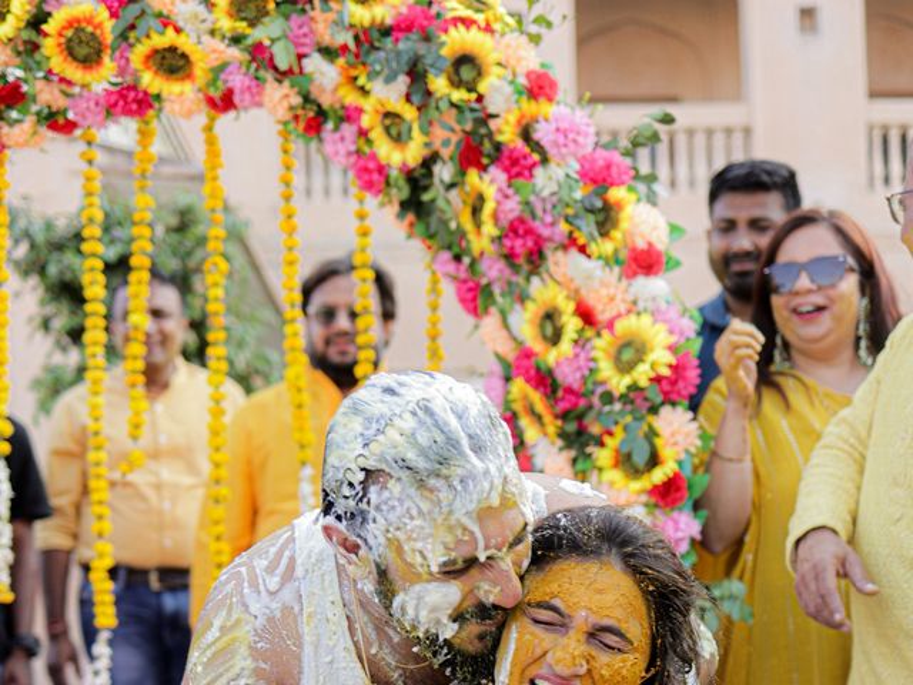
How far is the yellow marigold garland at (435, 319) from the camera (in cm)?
417.6
